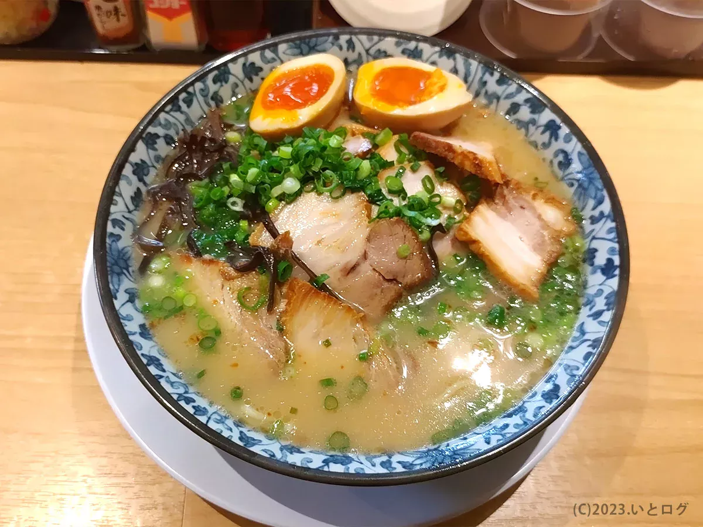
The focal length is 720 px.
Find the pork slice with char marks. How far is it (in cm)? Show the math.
Location: (515, 236)
Edge pixels: (495, 191), (538, 296)
Size in pixels = √((538 − 495)² + (296 − 191)²) = 113 px
True size ≈ 4.7 cm
Depth = focal length × true size ÷ size in pixels = 720 × 4.7 ÷ 113 = 29.9 cm
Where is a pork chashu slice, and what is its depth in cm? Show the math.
Location: (338, 248)
Edge pixels: (299, 197), (386, 310)
Size in pixels = √((386 − 299)² + (310 − 197)²) = 143 px
True size ≈ 5.8 cm
Depth = focal length × true size ÷ size in pixels = 720 × 5.8 ÷ 143 = 29.2 cm
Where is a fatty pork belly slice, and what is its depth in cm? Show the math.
Location: (338, 341)
Edge pixels: (286, 306), (404, 385)
Size in pixels = √((404 − 286)² + (385 − 306)²) = 142 px
True size ≈ 5.5 cm
Depth = focal length × true size ÷ size in pixels = 720 × 5.5 ÷ 142 = 27.9 cm
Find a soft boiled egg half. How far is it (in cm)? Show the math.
Location: (408, 95)
Edge pixels: (354, 88), (470, 102)
Size in pixels = √((470 − 354)² + (102 − 88)²) = 117 px
True size ≈ 5.3 cm
Depth = focal length × true size ÷ size in pixels = 720 × 5.3 ÷ 117 = 32.6 cm
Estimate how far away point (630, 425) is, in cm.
30.2
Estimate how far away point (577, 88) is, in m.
0.404
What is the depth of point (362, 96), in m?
0.324
